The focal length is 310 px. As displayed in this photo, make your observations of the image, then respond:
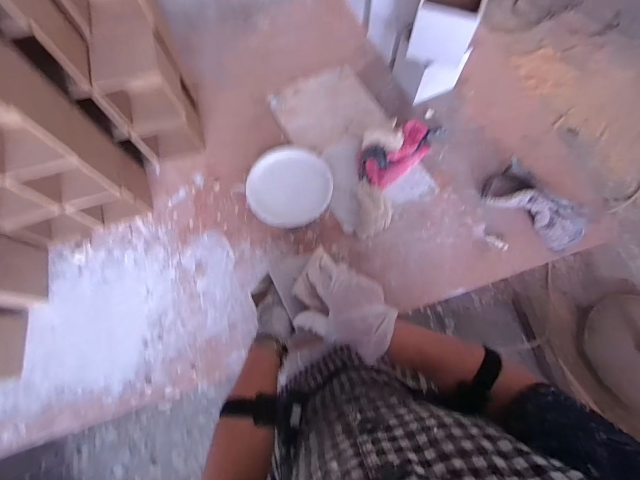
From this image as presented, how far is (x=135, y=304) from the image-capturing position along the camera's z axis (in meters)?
0.621

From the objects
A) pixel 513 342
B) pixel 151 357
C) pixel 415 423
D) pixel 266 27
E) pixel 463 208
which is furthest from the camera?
pixel 513 342

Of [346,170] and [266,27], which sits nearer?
[346,170]

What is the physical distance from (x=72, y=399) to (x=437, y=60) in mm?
974

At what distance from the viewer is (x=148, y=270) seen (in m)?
0.641

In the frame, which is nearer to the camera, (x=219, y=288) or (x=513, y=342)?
(x=219, y=288)

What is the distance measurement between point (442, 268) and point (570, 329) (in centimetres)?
97.2

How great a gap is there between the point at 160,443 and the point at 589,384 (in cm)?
164.2

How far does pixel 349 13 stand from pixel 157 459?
1658 mm

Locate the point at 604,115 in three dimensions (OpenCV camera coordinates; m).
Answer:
(1.366, -0.596, 1.492)

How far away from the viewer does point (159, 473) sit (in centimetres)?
118.7

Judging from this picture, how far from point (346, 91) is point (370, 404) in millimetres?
689

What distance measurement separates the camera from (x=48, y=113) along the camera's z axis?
1.545ft

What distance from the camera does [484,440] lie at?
0.259m

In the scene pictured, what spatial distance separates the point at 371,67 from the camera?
30.75 inches

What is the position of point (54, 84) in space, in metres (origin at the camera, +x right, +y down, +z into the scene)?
(-0.405, -0.237, 0.468)

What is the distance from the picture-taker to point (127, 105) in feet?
2.058

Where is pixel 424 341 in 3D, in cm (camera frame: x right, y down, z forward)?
(13.9, 13.5, 41.4)

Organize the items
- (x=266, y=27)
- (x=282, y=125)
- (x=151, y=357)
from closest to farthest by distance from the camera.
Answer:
(x=151, y=357) → (x=282, y=125) → (x=266, y=27)

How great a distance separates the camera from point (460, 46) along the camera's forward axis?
609 millimetres

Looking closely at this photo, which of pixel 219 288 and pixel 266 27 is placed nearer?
pixel 219 288

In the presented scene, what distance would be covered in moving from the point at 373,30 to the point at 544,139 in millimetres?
496

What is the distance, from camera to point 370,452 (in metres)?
0.262
